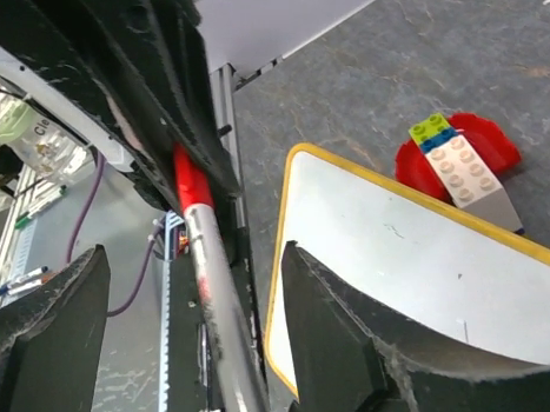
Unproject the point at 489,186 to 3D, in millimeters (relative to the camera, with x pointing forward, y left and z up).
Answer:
(385, -150, 14)

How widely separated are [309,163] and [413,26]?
0.358 m

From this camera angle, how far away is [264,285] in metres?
0.554

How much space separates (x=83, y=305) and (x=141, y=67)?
93 millimetres

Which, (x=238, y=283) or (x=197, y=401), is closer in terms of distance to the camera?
(x=197, y=401)

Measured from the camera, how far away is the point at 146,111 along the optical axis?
18.2 centimetres

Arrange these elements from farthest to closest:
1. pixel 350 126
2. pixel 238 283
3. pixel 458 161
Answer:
pixel 350 126
pixel 238 283
pixel 458 161

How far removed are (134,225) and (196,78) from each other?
573 millimetres

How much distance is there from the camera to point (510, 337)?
27.0 cm

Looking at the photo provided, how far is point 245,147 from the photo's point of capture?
2.313 feet

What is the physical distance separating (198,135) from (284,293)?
2.83 inches

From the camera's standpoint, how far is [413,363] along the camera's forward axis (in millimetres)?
70

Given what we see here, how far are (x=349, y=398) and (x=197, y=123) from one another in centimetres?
12.9

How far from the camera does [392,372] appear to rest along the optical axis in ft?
0.224

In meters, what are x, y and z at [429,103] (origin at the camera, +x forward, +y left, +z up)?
(0.570, -0.161, 0.110)

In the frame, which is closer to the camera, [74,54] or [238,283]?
[74,54]

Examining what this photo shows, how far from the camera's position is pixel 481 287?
280 millimetres

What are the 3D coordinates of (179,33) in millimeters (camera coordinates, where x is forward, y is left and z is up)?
(199, 38, 69)

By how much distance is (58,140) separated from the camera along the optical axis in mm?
939

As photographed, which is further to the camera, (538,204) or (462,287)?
(538,204)

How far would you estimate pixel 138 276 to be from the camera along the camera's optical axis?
67.6 centimetres

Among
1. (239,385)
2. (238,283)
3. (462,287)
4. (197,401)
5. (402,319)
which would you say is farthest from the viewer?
(238,283)

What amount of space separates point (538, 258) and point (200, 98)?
0.565 feet
